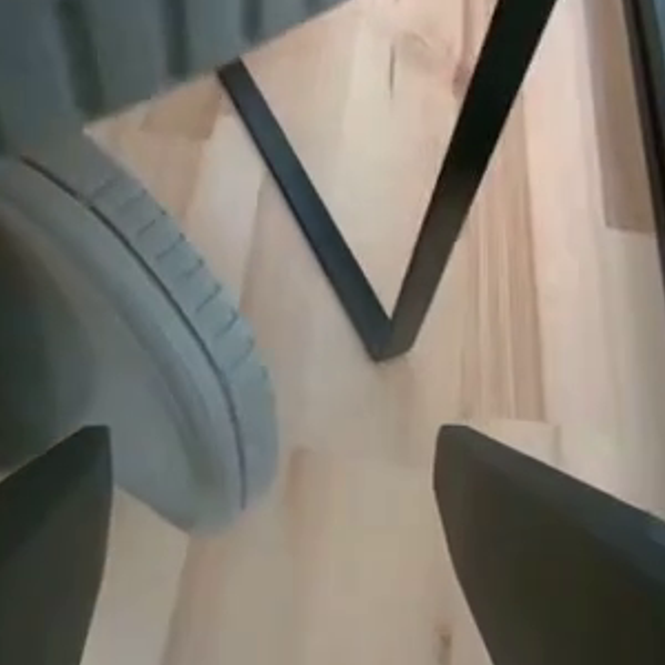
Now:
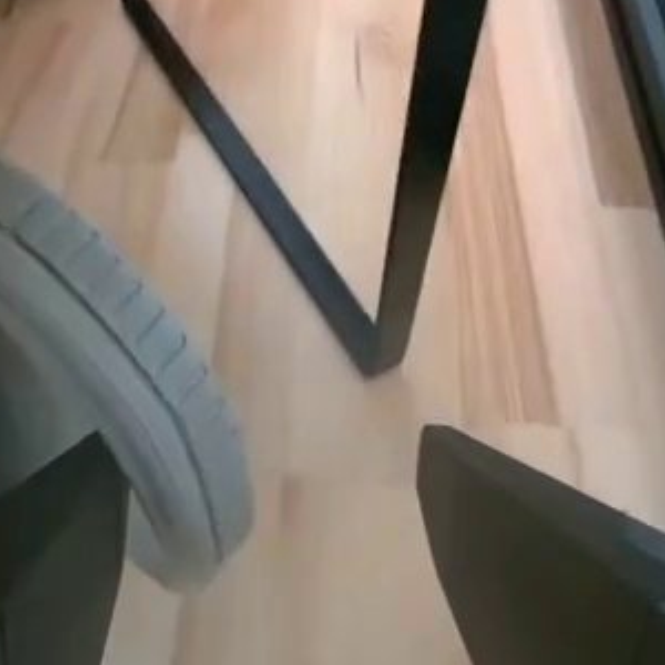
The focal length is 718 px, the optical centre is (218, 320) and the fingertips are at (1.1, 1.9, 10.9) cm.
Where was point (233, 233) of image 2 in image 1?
[262, 213]
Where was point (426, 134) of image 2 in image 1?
[465, 142]
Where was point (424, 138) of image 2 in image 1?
[468, 142]
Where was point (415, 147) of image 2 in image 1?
[458, 150]
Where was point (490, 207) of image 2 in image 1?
[505, 218]
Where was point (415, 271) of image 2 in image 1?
[437, 268]
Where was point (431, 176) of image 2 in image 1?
[467, 180]
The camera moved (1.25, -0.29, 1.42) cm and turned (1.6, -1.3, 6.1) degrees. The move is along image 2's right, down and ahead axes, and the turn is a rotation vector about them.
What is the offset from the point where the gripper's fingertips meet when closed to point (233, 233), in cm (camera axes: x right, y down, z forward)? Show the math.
In image 1: (262, 213)
Lens distortion: small
With the camera's turn undone = (262, 213) rotated by (-1.6, 1.3, -6.1) degrees = (268, 228)
Disparity in x = 268 - 233 = 35 px
Pixels from centre = 268 - 218 = 50 px
Depth = (focal length * move right - pixels from centre * move ahead) / disparity = (718 * 1.25 - 50 * 1.42) / 35 = (897.5 - 71) / 35 = 826.5 / 35 = 23.6 cm
Right of the camera = (x - centre x) * depth / focal length = (233 - 218) * 23.6 / 718 = 0.5 cm
Down from the camera = (y - centre y) * depth / focal length = (233 - 320) * 23.6 / 718 = -2.9 cm
From the fingertips = (right, down, depth) - fingertips = (0.5, -2.9, 23.6) - (1.1, 1.9, 10.9) = (-0.6, -4.8, 12.7) cm
Between the fingers? no
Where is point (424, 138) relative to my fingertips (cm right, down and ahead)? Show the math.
In image 1: (468, 142)
Lens distortion: small
With the camera's turn undone = (468, 142) rotated by (-1.6, 1.3, -6.1) degrees = (465, 135)
Disparity in x = 465 - 424 = 41 px
Pixels from centre = 465 - 218 = 247 px
Depth = (focal length * move right - pixels from centre * move ahead) / disparity = (718 * 1.25 - 247 * 1.42) / 41 = (897.5 - 350.74) / 41 = 546.76 / 41 = 13.3 cm
Right of the camera = (x - centre x) * depth / focal length = (424 - 218) * 13.3 / 718 = 3.8 cm
Down from the camera = (y - centre y) * depth / focal length = (138 - 320) * 13.3 / 718 = -3.4 cm
From the fingertips = (right, down, depth) - fingertips = (3.8, -3.4, 13.3) - (1.1, 1.9, 10.9) = (2.7, -5.3, 2.4) cm
Between the fingers? no
